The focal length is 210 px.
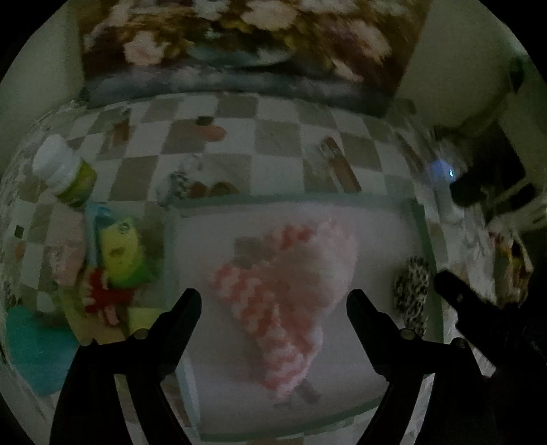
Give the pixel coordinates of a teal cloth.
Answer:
(37, 349)

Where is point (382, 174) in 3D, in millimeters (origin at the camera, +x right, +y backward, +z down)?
(156, -260, -86)

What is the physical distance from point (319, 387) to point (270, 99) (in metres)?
0.39

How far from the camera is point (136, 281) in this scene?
0.16m

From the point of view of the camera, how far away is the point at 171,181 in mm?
215

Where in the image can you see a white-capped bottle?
(65, 171)

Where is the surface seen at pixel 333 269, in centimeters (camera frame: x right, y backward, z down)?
(4.3, -14.4, 2.4)

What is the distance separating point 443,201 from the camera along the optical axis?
26.2 cm

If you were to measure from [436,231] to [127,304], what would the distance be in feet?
1.34

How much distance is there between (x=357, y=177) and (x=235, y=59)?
253 millimetres

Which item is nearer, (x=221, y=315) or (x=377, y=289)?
(x=221, y=315)

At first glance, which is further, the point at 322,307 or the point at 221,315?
the point at 221,315

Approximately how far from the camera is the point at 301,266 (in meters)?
0.15

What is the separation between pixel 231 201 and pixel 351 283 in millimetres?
145

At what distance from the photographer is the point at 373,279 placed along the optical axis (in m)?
0.21

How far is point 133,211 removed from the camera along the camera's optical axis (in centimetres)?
19.8

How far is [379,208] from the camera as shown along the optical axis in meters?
0.23

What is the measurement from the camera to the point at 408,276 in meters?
0.18

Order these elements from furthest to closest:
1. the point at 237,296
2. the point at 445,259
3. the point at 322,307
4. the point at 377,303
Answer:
1. the point at 445,259
2. the point at 377,303
3. the point at 237,296
4. the point at 322,307

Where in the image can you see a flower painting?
(239,44)
